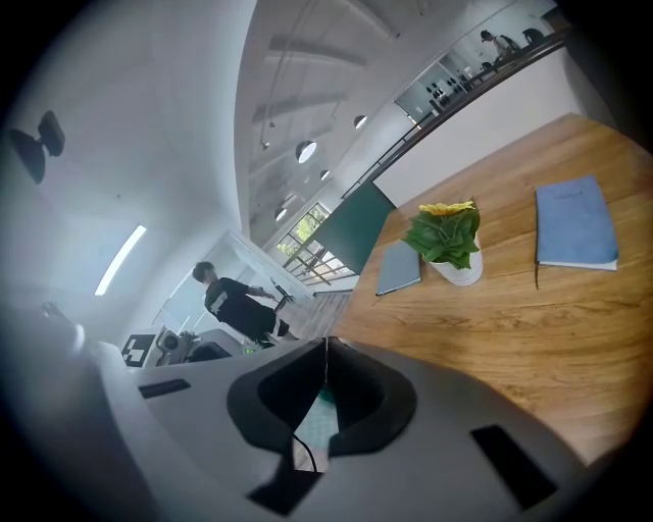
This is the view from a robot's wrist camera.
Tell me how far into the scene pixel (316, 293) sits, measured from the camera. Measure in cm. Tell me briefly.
It's about 326cm away.

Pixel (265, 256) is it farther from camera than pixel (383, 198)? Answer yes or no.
yes

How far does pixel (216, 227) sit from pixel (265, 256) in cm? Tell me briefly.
Roughly 115cm in a straight line.

